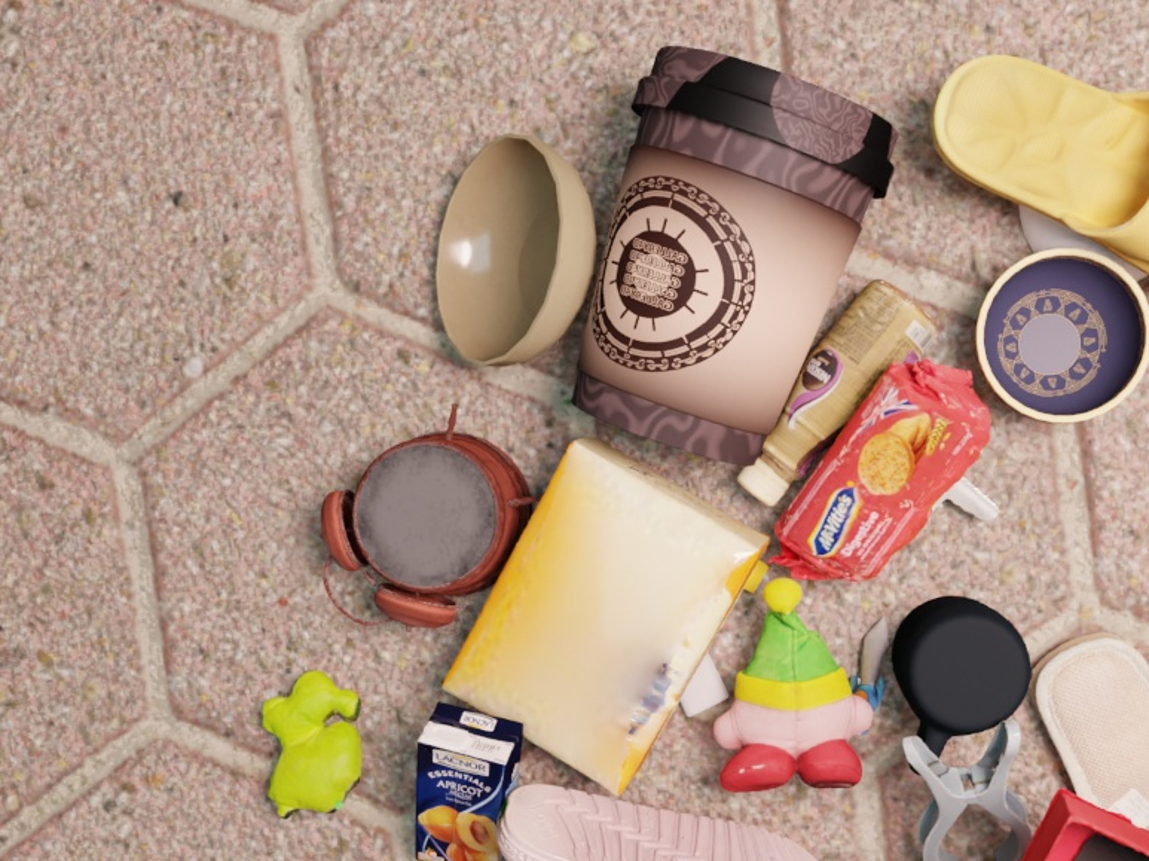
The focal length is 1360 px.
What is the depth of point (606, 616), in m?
0.874
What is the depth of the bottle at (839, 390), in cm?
92.1
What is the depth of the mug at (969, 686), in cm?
90.5
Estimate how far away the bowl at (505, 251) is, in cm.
91.1
